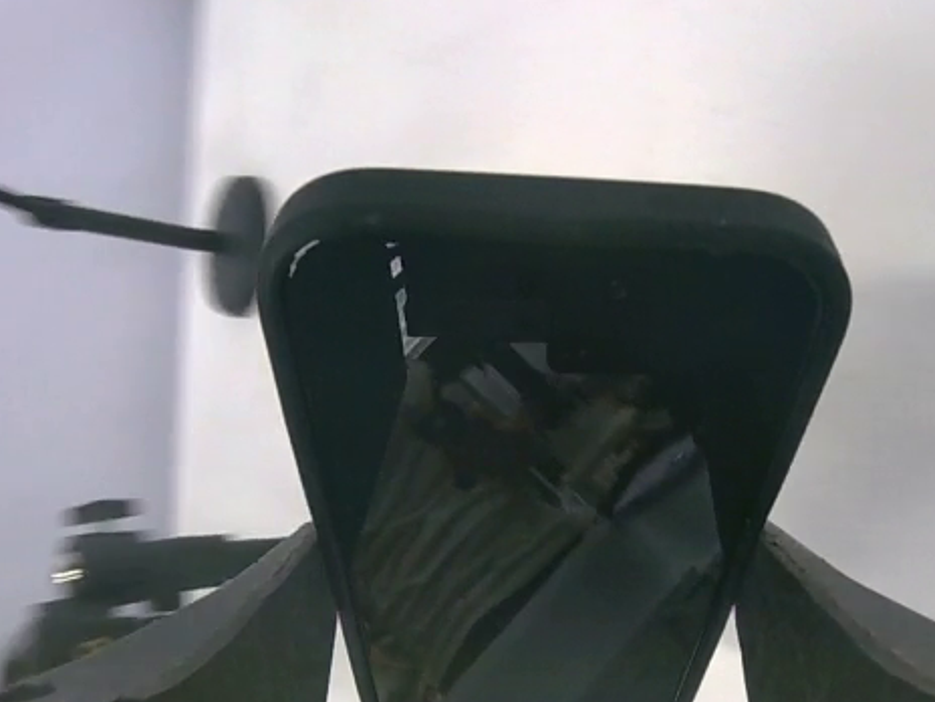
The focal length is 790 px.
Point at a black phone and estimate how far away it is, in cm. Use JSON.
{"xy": [551, 382], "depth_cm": 10.7}
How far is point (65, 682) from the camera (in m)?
0.078
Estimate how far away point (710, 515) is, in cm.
12.5
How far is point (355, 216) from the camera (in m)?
0.089
